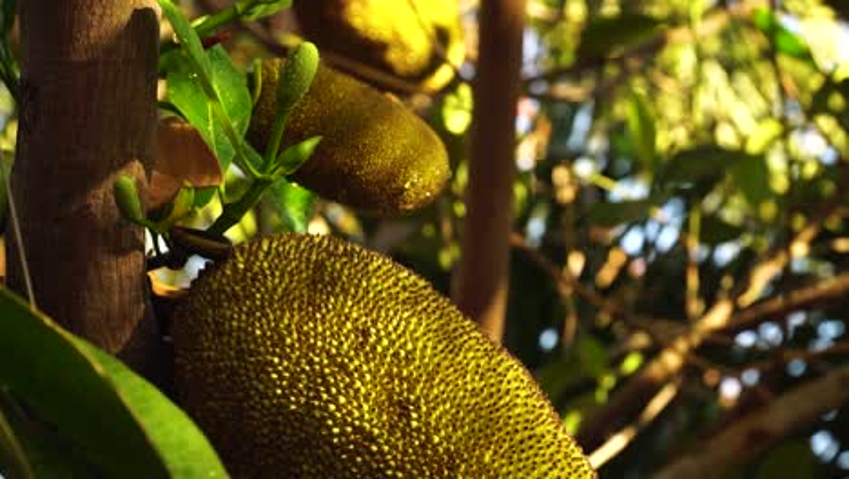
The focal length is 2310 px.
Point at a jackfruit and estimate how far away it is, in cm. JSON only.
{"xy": [356, 144], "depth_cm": 205.7}
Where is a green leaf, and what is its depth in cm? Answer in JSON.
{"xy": [202, 102], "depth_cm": 188.7}
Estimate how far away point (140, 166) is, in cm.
174.9
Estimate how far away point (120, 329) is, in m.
1.73
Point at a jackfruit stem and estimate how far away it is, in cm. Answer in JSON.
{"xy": [240, 205], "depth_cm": 186.6}
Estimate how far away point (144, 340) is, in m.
1.76
